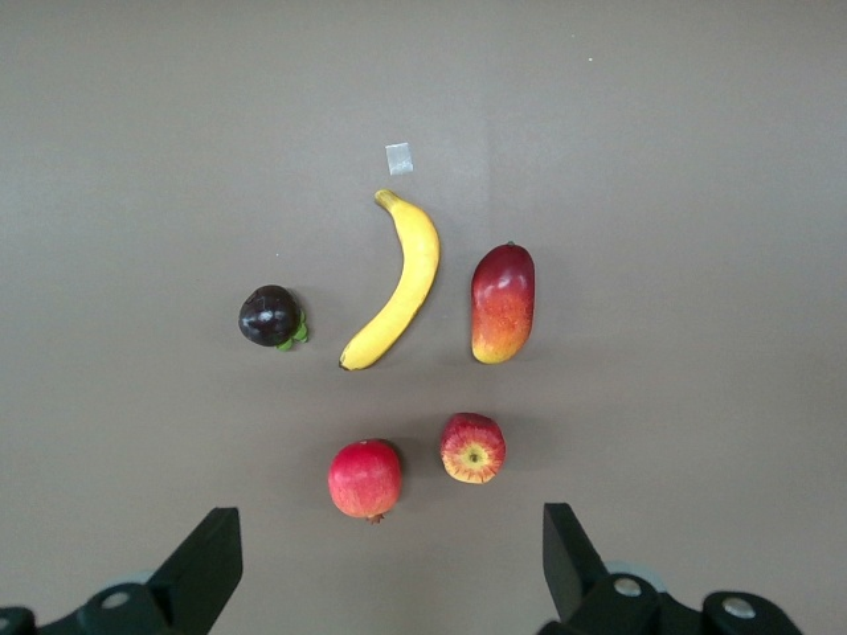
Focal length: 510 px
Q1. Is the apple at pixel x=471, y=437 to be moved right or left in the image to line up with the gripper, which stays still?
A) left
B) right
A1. A

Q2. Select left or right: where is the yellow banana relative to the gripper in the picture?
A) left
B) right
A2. A

